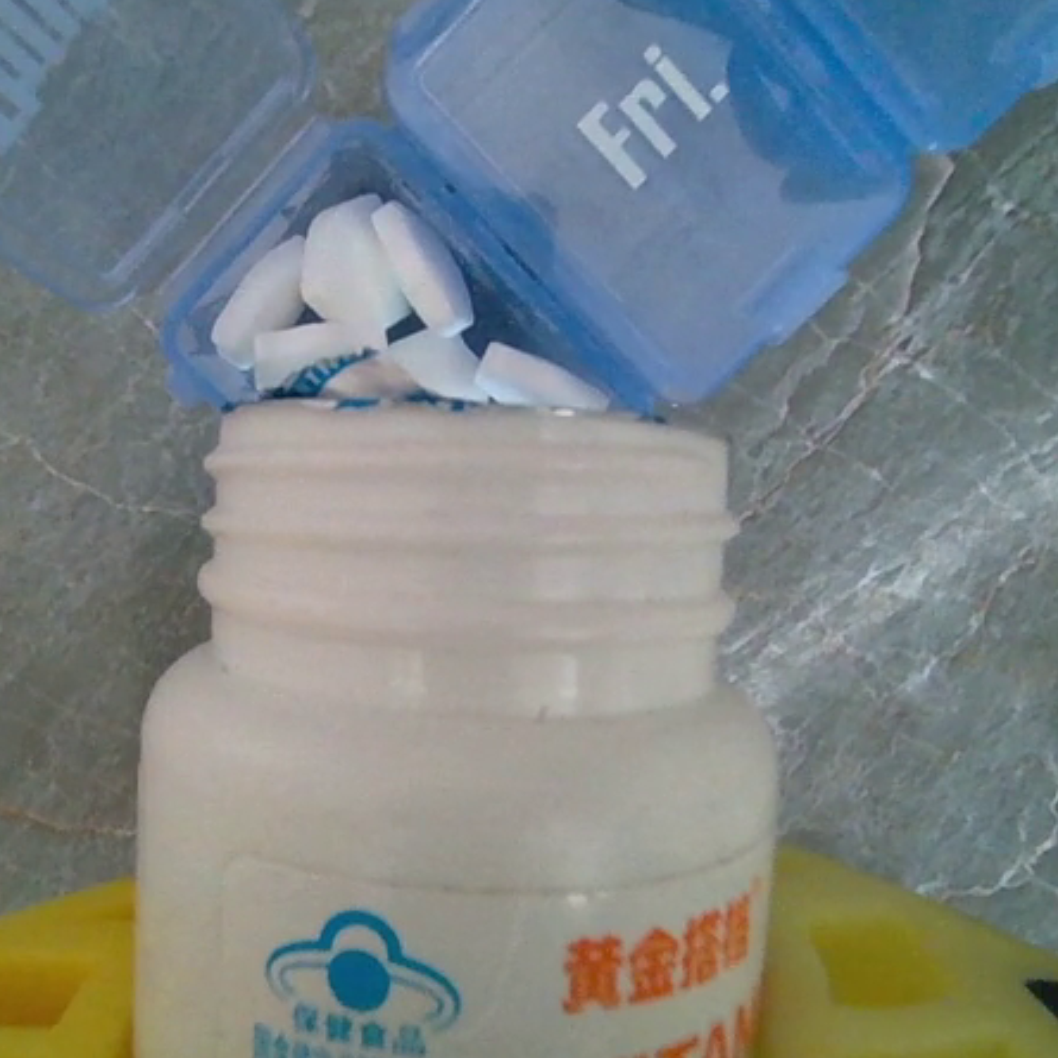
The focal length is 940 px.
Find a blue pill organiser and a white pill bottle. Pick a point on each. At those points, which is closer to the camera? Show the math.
Blue pill organiser: at (655, 150), depth ≈ 7.5 cm
White pill bottle: at (460, 785), depth ≈ 5.3 cm
Compare the depths: 5.3 < 7.5
Answer: white pill bottle
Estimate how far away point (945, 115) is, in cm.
7.6
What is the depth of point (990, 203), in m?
0.10
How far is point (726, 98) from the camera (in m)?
0.07
